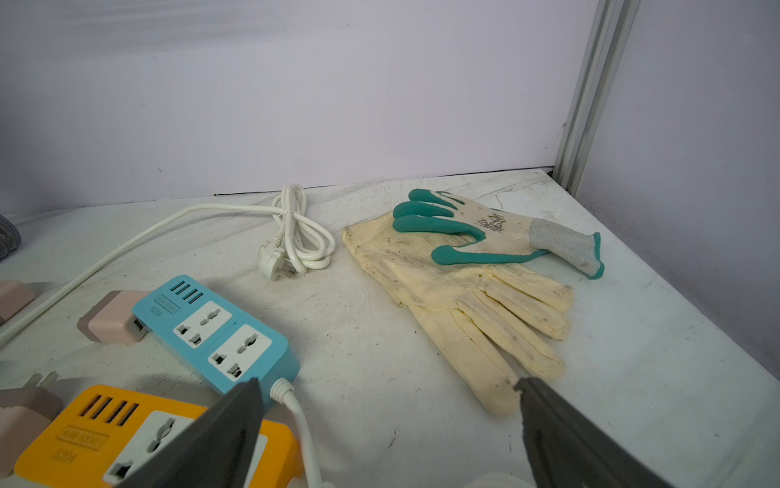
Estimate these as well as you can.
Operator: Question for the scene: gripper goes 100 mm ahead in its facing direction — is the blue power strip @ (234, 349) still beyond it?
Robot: no
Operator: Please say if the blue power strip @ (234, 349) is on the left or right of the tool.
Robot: left
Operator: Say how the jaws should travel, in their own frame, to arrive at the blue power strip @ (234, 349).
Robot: 115 mm to the left / 73 mm down / 86 mm forward
